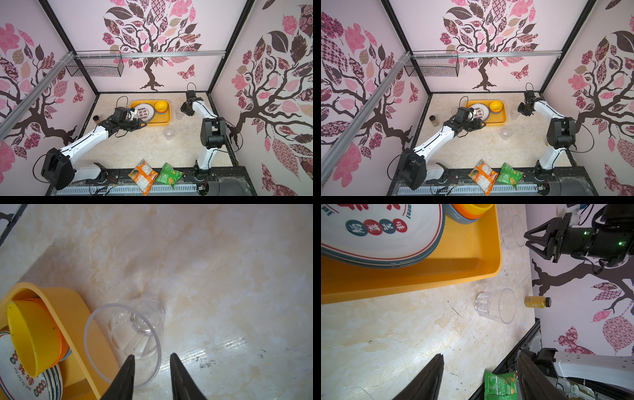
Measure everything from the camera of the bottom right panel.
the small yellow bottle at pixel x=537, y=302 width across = 54 mm
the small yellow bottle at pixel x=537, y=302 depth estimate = 506 mm
